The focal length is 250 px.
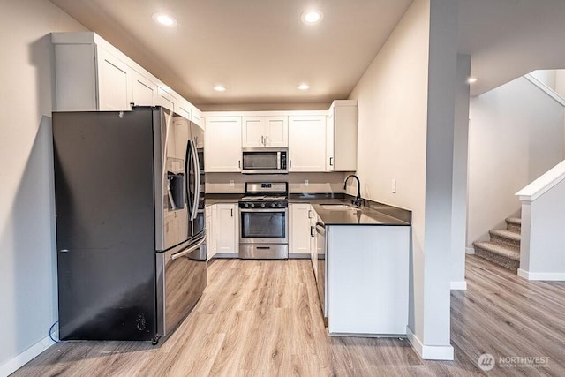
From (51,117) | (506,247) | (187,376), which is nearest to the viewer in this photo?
(187,376)

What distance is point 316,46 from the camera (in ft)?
8.05

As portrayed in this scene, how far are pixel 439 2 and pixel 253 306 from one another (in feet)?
8.97

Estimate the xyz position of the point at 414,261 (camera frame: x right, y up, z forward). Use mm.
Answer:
(947, -526, 1829)

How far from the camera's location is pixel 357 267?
1919mm

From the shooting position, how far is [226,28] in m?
2.17

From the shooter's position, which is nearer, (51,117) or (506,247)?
(51,117)

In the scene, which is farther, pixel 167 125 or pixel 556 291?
pixel 556 291

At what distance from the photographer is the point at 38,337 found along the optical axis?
5.79 feet

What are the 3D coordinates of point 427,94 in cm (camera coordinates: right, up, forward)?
(93, 60, 164)

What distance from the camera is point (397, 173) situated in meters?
2.11

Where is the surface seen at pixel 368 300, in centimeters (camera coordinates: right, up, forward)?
(65, -85, 192)

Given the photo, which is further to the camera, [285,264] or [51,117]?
[285,264]

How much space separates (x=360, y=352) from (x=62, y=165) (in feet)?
8.19

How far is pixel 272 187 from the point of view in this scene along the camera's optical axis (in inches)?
170

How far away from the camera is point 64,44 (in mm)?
1828

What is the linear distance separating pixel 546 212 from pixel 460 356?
2.53m

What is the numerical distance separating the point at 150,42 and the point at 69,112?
1.06 meters

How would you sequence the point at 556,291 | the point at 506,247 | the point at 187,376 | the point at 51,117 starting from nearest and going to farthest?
the point at 187,376
the point at 51,117
the point at 556,291
the point at 506,247

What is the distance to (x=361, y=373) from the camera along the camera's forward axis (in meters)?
1.56

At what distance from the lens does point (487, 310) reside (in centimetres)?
235

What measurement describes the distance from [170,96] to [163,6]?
3.59 ft

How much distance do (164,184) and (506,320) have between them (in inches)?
118
